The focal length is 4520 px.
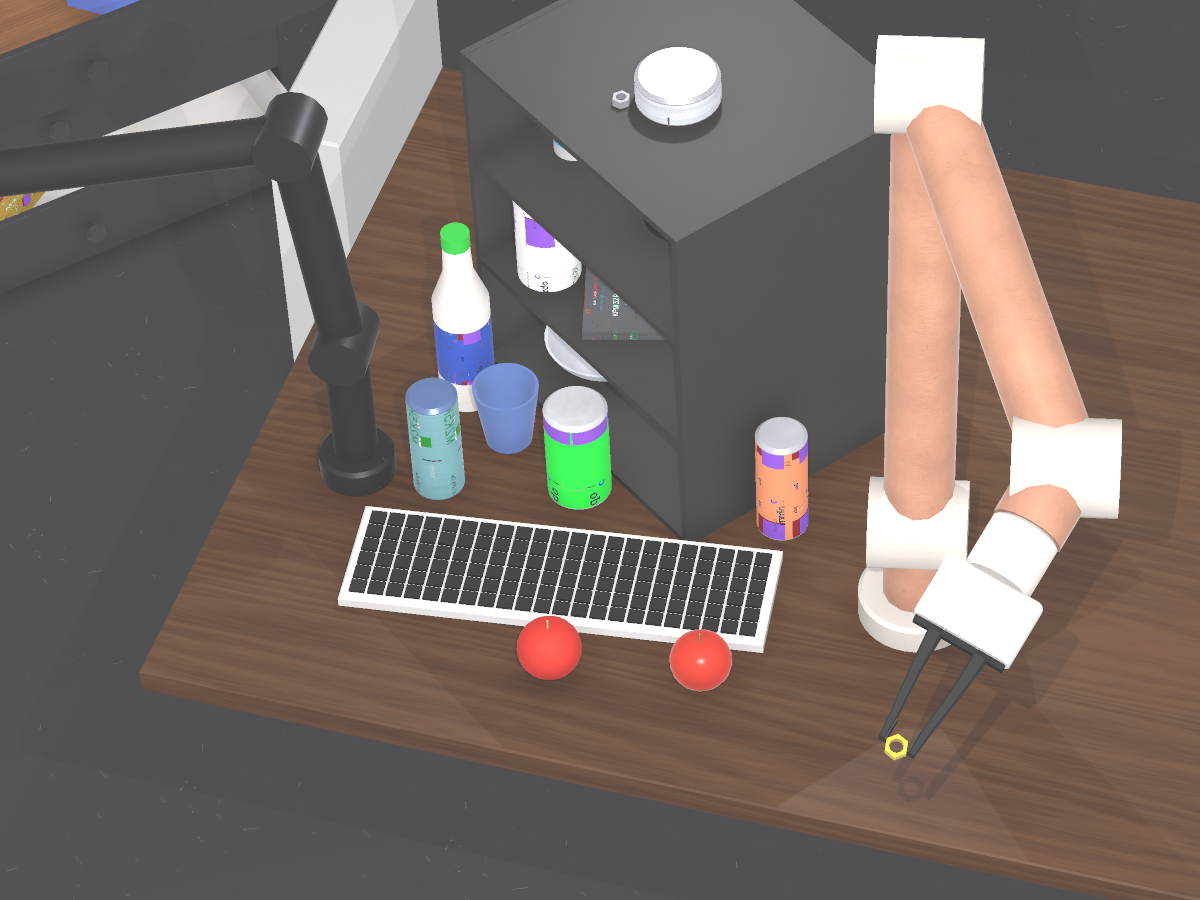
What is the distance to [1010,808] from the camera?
435.0 centimetres

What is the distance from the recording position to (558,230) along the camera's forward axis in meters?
4.518

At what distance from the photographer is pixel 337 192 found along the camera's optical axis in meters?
5.834

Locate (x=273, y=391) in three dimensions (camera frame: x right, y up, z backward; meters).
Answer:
(-0.442, 0.079, -6.121)

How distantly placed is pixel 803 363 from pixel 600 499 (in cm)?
26.6

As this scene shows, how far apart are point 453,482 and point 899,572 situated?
495 mm

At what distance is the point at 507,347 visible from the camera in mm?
4804

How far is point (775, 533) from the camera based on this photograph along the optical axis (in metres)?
4.594

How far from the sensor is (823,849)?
18.160 feet

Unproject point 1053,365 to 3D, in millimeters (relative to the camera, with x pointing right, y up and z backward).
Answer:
(407, 76, -4060)

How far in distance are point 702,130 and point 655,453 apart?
0.425 metres

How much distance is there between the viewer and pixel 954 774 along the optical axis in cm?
438.3

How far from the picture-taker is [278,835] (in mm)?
5584

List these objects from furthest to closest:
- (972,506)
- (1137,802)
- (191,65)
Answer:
(191,65) → (972,506) → (1137,802)

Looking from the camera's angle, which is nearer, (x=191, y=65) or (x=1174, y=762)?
(x=1174, y=762)

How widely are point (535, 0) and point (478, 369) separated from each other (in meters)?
2.039

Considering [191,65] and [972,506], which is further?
[191,65]

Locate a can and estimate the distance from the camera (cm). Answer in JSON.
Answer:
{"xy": [435, 438], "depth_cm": 459.2}
